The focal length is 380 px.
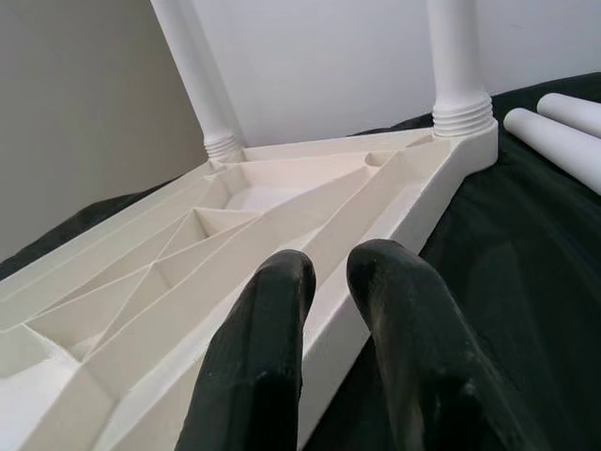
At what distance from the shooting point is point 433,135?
1.031 feet

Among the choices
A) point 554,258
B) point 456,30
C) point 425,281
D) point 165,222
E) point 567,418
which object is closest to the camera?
point 425,281

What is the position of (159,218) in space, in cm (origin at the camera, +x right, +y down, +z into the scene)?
(-14.4, -0.2, 38.5)

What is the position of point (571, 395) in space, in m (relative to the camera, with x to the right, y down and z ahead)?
(0.098, 0.063, 0.137)

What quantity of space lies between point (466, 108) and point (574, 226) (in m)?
0.118

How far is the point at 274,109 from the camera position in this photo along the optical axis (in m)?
0.514

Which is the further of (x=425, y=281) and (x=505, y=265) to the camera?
(x=505, y=265)

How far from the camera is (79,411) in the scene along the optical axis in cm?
17.7

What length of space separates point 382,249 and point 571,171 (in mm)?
239

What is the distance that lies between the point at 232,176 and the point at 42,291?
237 millimetres

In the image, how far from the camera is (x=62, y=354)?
23.3 centimetres

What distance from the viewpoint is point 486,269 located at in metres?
0.212

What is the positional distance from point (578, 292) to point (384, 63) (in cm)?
34.5

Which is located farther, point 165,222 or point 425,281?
point 165,222

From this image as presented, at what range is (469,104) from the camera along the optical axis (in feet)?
0.943

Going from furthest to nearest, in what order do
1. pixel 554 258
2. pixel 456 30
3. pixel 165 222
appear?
pixel 165 222
pixel 456 30
pixel 554 258

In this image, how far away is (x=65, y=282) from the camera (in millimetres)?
310

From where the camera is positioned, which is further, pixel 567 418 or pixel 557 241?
pixel 557 241

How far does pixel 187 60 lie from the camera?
1.569 feet

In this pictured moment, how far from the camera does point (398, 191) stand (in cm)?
29.7

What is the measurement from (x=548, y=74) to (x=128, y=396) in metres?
0.454

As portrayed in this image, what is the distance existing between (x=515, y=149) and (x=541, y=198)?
10.4 centimetres

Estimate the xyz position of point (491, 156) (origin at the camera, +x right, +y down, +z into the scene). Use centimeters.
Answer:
(15.4, -5.2, 30.7)
